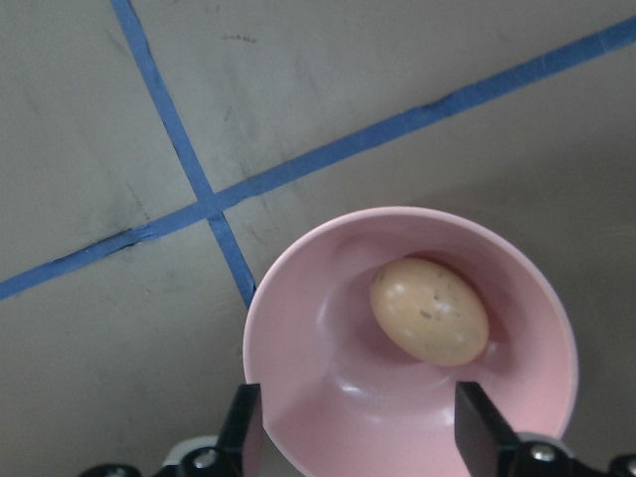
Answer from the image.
Question: How much is the distance from the spot at pixel (251, 94) to the spot at pixel (163, 172) in centimetres?
Answer: 6.6 centimeters

Question: What's the distance to the spot at pixel (251, 94) from the camera position in centimetres?
Answer: 23.7 centimeters

Question: Does the spot at pixel (75, 350) lie farther from the camera than the spot at pixel (110, 30)? Yes or no?
Answer: Yes

Question: the spot at pixel (163, 172) vs the spot at pixel (464, 25), which is further away
Answer: The spot at pixel (163, 172)

